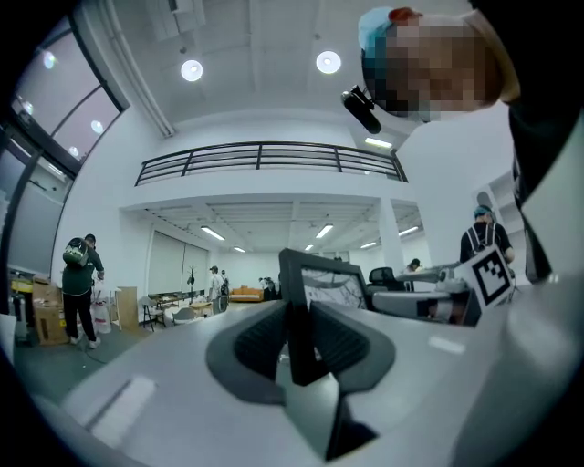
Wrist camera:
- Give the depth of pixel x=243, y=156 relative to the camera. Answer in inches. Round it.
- Maybe 93 inches.
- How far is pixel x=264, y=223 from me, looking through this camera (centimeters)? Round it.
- 392 centimeters or so.
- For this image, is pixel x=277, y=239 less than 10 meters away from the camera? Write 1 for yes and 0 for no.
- 1
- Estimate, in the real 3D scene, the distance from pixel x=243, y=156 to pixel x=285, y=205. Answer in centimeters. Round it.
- approx 132 centimeters
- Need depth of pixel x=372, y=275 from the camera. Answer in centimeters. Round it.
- Pixel x=372, y=275 sits about 149 centimeters away.
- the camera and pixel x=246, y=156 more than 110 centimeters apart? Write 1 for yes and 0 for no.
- 1
